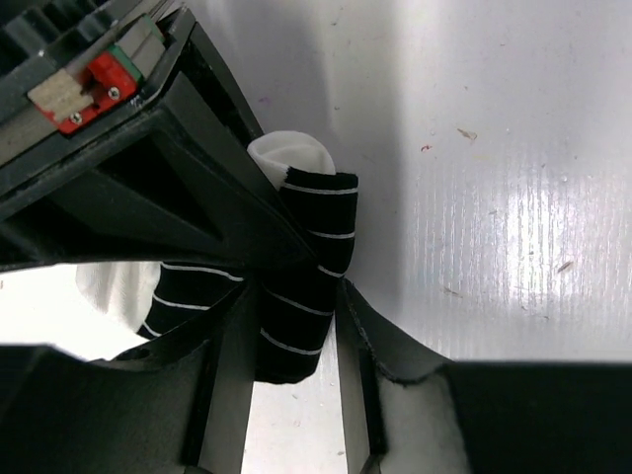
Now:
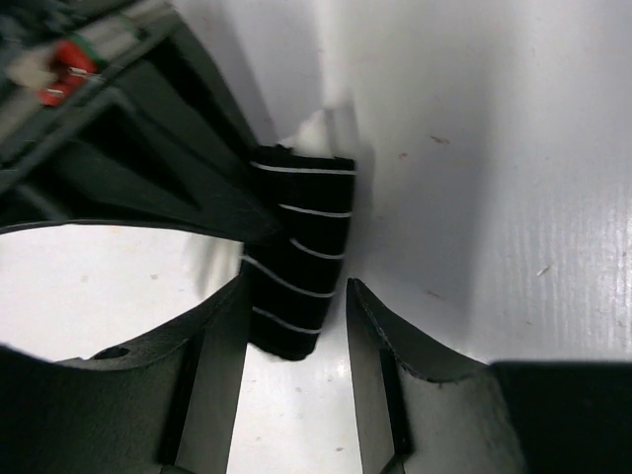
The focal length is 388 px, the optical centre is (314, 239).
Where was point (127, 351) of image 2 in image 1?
on the gripper
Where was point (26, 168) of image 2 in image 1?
moved
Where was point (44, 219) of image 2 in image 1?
moved
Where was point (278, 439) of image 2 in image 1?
[270, 450]
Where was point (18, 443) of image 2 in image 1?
on the gripper
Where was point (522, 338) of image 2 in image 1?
[540, 331]
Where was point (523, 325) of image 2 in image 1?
[541, 319]
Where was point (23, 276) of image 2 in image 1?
out of view
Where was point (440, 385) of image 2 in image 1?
on the gripper
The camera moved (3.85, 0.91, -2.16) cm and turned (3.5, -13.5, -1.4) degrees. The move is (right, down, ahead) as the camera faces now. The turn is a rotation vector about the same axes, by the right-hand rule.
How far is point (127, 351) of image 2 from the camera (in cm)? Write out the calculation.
Match in image 1: it moves with the camera, so can't triangulate
Depth by eye ≈ 7.5 cm
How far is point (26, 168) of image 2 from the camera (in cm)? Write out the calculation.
Match in image 1: it moved, so can't triangulate
Depth by eye ≈ 11.4 cm
